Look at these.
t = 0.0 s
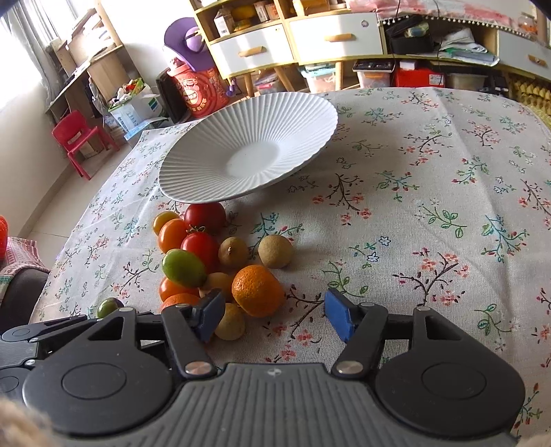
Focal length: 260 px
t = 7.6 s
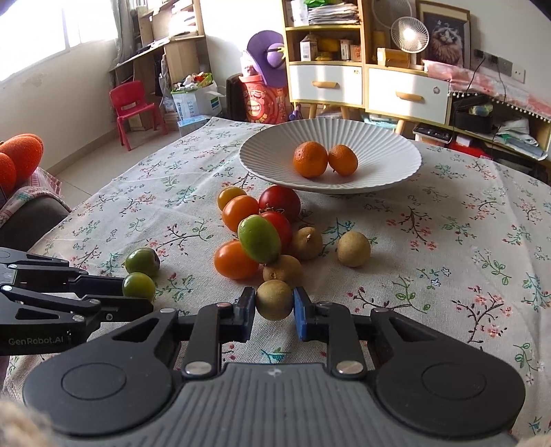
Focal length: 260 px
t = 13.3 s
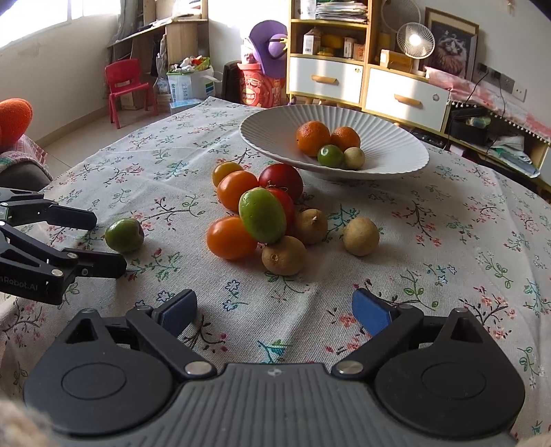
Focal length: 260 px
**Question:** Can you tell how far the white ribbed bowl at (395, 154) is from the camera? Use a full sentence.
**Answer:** The image puts the white ribbed bowl at (395, 154) at a depth of 25.8 centimetres.

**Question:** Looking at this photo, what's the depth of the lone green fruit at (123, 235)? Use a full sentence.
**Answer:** The image puts the lone green fruit at (123, 235) at a depth of 17.0 centimetres.

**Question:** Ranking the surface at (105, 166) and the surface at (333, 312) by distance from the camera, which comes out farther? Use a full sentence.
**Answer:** Checking the surface at (105, 166) against the surface at (333, 312), the farther from the camera turns out to be the surface at (105, 166).

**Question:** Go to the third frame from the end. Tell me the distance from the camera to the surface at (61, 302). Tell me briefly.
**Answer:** The scene depth at the surface at (61, 302) is 26.7 centimetres.

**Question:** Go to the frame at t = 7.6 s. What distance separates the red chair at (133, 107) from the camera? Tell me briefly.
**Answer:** The depth of the red chair at (133, 107) is 167.4 centimetres.

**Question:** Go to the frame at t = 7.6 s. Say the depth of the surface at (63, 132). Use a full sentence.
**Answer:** The distance from the camera to the surface at (63, 132) is 155.6 centimetres.

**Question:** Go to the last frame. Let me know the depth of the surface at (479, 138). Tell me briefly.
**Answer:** The surface at (479, 138) is at a depth of 76.4 centimetres.

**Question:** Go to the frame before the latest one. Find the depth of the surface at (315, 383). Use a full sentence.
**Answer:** The estimated depth of the surface at (315, 383) from the camera is 5.1 centimetres.

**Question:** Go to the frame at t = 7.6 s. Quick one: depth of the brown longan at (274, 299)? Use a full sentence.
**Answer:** The image puts the brown longan at (274, 299) at a depth of 12.8 centimetres.

